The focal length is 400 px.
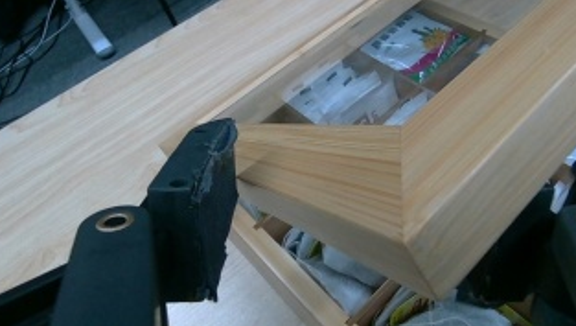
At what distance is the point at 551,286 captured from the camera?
75 millimetres

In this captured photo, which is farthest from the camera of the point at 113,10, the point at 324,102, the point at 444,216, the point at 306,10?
the point at 113,10

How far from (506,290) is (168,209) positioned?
0.248 feet

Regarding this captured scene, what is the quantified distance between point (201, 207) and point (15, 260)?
311 millimetres

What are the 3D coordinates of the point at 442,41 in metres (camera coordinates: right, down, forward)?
(0.111, -0.087, 0.281)

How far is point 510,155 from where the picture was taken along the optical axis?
0.260ft

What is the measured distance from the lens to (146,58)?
0.449m

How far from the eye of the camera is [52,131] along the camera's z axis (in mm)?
399

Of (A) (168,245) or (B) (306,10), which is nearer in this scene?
(A) (168,245)

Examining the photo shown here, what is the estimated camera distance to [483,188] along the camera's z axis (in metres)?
0.077

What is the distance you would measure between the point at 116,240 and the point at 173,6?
1.888 metres

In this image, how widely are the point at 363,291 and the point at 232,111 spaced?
0.137 meters

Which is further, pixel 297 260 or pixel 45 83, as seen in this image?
pixel 45 83

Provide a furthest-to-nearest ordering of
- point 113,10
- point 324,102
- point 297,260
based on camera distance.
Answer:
point 113,10 > point 324,102 > point 297,260

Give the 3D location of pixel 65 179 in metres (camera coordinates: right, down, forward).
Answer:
(-0.197, 0.015, 0.358)

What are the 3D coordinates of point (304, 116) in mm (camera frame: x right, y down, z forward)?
(11, -30, 260)

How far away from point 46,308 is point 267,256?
134 millimetres

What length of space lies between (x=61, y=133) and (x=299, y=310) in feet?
0.983

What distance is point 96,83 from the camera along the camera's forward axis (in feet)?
1.429

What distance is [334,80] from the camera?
285 mm

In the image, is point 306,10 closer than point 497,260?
No

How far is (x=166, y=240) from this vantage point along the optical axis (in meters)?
0.082

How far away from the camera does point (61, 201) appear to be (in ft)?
1.126
